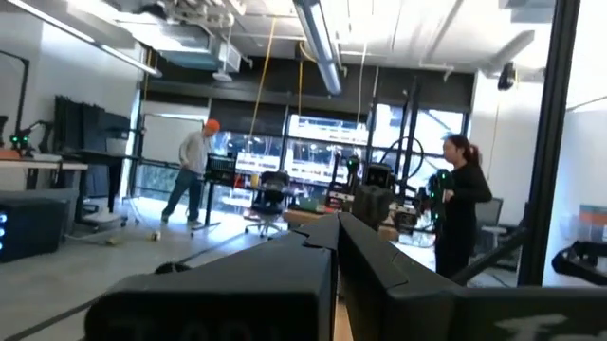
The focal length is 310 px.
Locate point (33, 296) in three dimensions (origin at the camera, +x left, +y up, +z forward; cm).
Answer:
(192.7, -86.6, 214.8)

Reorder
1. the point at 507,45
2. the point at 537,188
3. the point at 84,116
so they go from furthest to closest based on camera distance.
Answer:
the point at 84,116 → the point at 507,45 → the point at 537,188

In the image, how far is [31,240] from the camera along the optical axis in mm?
2839

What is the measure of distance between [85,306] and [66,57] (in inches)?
144.60

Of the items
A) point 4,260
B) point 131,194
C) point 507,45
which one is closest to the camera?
point 4,260

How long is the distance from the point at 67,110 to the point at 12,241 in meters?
2.095

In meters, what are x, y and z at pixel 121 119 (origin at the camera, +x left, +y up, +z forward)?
(2.951, 0.857, 4.869)

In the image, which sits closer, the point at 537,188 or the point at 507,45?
the point at 537,188

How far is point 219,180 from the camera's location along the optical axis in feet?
15.176

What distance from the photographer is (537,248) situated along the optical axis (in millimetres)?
663

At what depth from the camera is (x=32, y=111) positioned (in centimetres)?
375.5

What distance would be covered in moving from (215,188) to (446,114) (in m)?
3.764

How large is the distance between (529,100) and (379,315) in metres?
5.029

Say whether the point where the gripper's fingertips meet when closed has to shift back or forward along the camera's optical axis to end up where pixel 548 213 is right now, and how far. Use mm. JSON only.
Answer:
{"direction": "forward", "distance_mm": 550}

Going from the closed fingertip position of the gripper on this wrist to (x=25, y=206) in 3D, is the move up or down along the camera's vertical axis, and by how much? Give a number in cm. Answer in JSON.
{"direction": "down", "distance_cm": 28.9}

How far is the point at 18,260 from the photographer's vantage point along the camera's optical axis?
2691 millimetres

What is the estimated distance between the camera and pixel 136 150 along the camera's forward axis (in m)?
5.154

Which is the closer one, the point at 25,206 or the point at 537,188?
the point at 537,188

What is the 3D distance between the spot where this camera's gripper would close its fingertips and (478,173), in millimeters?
2573

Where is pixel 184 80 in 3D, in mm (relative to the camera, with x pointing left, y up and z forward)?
(2144, 1624, 5367)

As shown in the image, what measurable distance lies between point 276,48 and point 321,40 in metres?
1.389

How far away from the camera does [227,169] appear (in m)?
4.659

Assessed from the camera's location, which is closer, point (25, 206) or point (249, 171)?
point (25, 206)

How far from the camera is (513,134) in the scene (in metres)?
4.031

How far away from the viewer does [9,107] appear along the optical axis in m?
3.547

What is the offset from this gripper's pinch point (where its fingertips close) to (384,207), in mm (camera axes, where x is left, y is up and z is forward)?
(-135, -45, 465)

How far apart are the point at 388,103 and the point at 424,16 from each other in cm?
136.3
